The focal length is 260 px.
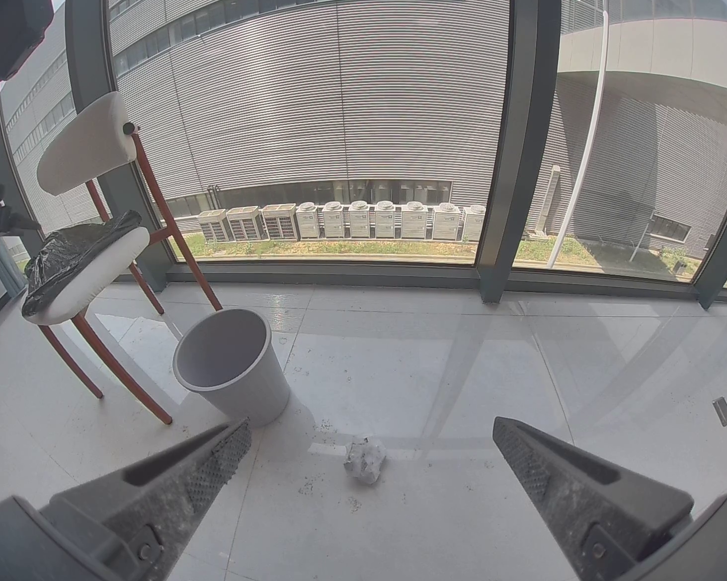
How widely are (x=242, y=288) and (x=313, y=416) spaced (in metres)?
0.667

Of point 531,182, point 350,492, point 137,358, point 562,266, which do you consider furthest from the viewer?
point 562,266

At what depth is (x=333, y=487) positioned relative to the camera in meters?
0.479

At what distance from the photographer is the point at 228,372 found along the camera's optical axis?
64.4 centimetres

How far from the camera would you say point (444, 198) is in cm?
85.2

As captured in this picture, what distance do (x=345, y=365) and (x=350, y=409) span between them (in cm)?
14.0

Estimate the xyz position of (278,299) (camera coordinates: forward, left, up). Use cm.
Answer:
(97.9, 33.1, -3.4)

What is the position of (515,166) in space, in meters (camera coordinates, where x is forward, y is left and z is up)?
(0.624, -0.425, 0.354)

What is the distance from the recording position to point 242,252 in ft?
3.543

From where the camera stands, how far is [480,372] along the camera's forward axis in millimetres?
685

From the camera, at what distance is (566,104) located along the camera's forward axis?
58.1cm

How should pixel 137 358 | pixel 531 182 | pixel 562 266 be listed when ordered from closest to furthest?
pixel 531 182 < pixel 137 358 < pixel 562 266

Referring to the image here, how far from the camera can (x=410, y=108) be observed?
688 millimetres

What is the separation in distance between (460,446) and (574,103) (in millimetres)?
1081

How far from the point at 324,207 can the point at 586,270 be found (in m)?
1.159

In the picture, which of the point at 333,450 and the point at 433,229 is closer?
the point at 333,450

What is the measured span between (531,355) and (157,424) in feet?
3.787

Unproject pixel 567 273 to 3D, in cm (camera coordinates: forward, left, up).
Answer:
(93.7, -88.1, 7.8)

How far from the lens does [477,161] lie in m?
0.757

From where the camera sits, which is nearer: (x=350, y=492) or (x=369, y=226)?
(x=350, y=492)

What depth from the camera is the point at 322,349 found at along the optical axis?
0.784 metres

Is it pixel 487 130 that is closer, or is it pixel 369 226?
pixel 487 130

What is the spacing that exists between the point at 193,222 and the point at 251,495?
106.3cm
